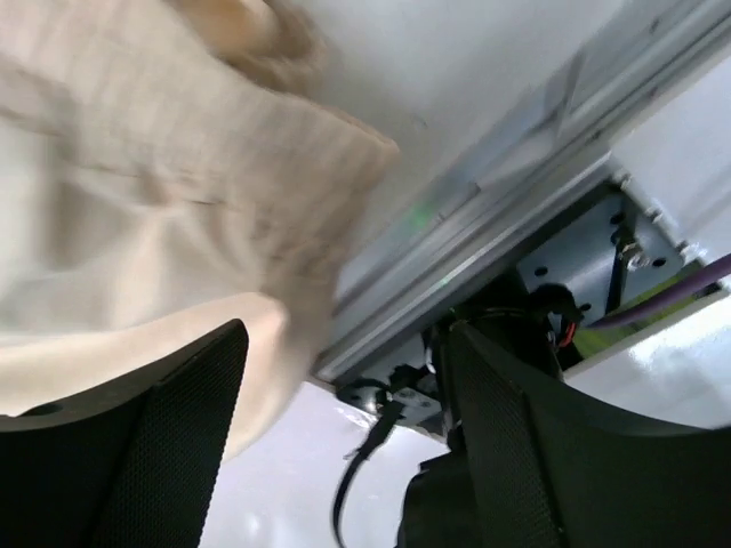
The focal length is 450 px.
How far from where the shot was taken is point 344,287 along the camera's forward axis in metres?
0.244

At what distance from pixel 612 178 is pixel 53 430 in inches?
8.29

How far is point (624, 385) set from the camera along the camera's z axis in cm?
29.5

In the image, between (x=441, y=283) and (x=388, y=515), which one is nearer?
(x=441, y=283)

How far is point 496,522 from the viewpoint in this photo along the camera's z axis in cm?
10.1

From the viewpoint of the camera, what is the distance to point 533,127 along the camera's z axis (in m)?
0.193

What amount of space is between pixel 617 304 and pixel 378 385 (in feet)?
0.488

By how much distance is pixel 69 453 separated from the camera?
0.062 meters

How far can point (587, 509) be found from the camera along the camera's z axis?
0.202ft

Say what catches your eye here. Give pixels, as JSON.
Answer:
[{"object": "cloth", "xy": [137, 148]}]

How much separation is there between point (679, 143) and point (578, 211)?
46 mm

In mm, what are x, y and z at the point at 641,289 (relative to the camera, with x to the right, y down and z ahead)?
(146, 5, 235)

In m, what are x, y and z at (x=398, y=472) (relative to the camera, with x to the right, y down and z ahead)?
(0.027, 0.159, 0.369)

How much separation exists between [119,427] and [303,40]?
5.35 inches

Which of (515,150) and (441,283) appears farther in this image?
(441,283)

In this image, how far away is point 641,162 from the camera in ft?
0.611

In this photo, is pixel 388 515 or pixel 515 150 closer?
pixel 515 150

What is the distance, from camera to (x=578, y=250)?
0.713 ft
